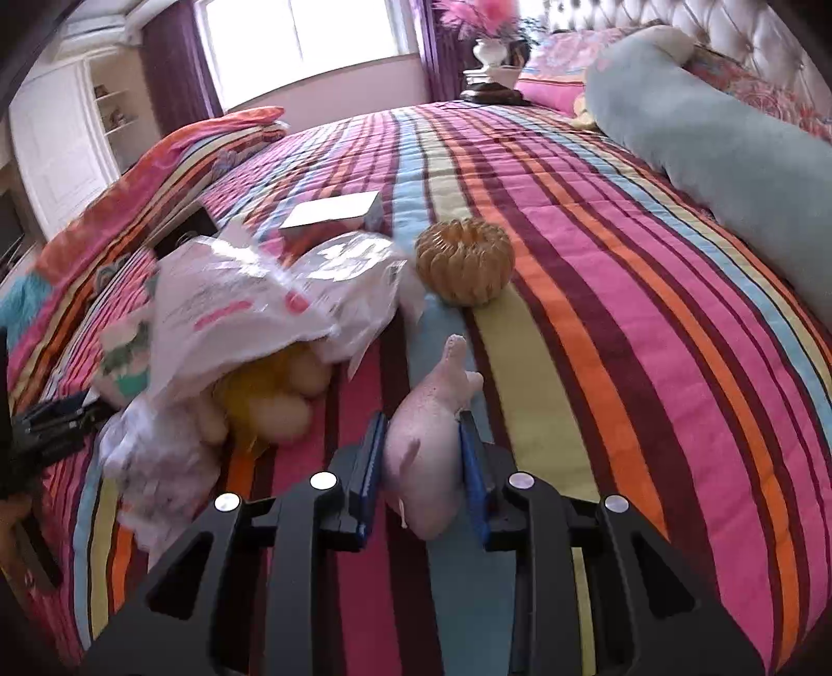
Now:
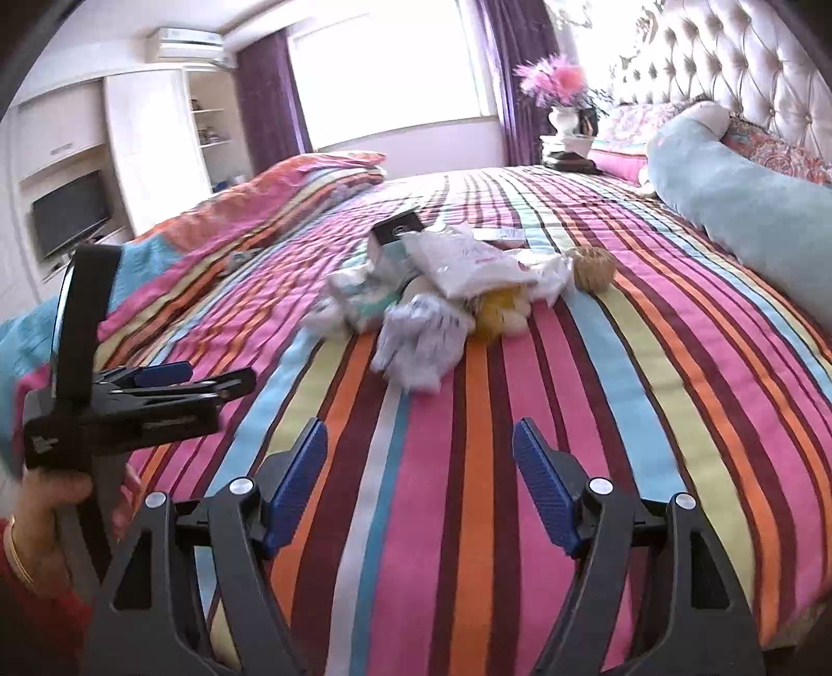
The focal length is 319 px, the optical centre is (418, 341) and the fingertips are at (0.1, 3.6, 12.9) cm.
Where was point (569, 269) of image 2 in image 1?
[398, 288]
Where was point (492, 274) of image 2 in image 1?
[213, 356]
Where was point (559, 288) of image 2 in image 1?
[372, 334]
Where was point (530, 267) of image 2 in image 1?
[317, 299]
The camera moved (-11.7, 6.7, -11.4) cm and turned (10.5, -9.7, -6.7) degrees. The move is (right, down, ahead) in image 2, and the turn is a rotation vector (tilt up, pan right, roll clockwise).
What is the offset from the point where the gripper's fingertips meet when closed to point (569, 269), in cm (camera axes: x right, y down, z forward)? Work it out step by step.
Match in image 1: (398, 288)
Lens distortion: too large to triangulate
Depth ≈ 25.2 cm
Right of the camera ≈ 13.2 cm
Down from the camera ≈ -6.3 cm
Offset = (right, down, depth) − fingertips = (13.2, -6.3, 25.2) − (0.1, 3.6, 12.9) = (13.1, -9.9, 12.3) cm
Would the fingertips close on that exact spot? no
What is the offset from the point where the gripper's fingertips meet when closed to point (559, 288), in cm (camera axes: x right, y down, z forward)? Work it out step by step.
Match in image 1: (372, 334)
Lens distortion: too large to triangulate
Depth ≈ 24.5 cm
Right of the camera ≈ 11.8 cm
Down from the camera ≈ -4.4 cm
Offset = (right, down, depth) − fingertips = (11.8, -4.4, 24.5) − (0.1, 3.6, 12.9) = (11.7, -8.0, 11.6) cm
Would the fingertips close on that exact spot? no
